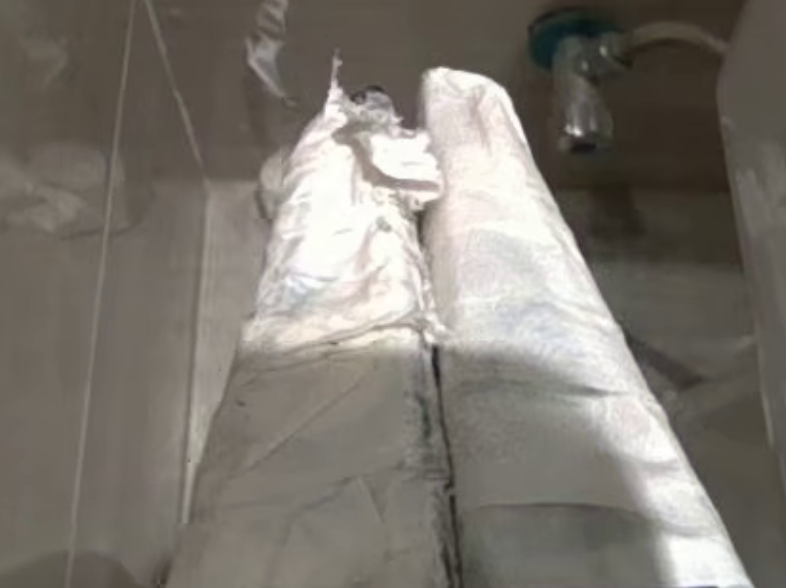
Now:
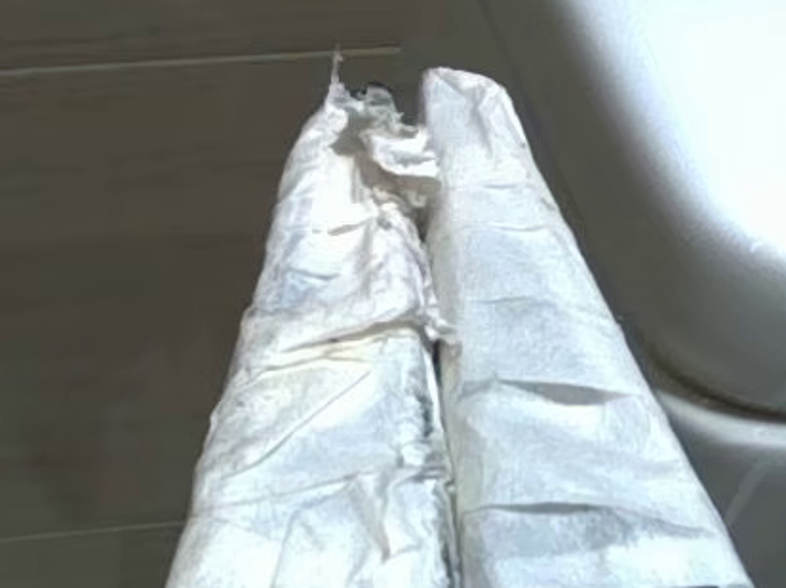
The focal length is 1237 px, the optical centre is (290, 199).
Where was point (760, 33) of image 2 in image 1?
out of view
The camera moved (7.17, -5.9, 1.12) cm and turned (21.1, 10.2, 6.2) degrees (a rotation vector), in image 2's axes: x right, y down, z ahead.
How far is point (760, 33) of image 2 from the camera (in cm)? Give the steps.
Match in image 1: out of view, so can't triangulate
Estimated depth ≈ 21.4 cm
